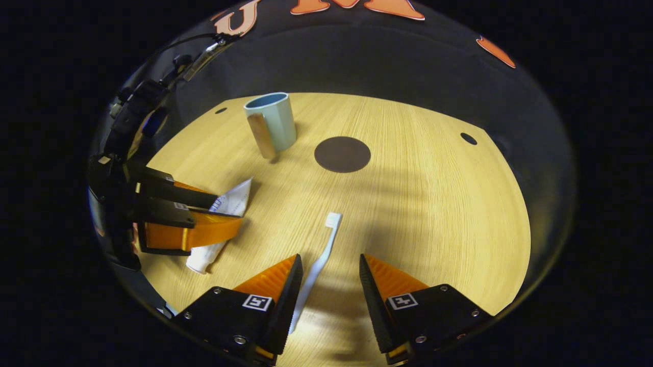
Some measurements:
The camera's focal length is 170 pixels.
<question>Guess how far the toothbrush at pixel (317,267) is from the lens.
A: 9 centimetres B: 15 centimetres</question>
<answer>B</answer>
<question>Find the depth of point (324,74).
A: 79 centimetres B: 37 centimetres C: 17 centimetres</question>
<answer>B</answer>
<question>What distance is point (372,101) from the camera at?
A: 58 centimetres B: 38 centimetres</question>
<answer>B</answer>
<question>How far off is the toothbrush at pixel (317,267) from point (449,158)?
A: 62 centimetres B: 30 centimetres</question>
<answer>B</answer>
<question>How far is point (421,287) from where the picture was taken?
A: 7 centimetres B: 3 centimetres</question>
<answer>A</answer>
